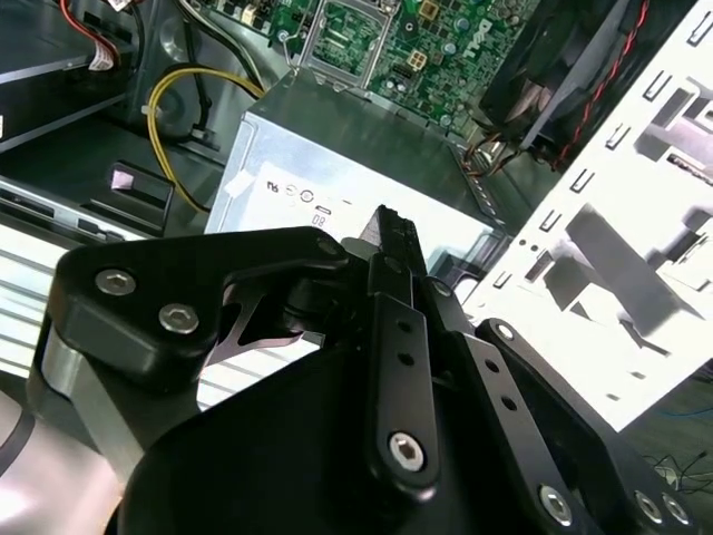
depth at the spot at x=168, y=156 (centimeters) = 34.2
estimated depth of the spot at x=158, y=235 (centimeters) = 22.9
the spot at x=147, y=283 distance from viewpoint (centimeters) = 7.8
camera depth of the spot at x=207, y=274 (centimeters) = 8.7
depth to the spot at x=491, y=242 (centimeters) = 22.6
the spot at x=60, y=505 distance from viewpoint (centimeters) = 38.0
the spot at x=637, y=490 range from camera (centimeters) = 7.7
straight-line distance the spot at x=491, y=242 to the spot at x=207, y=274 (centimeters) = 17.1
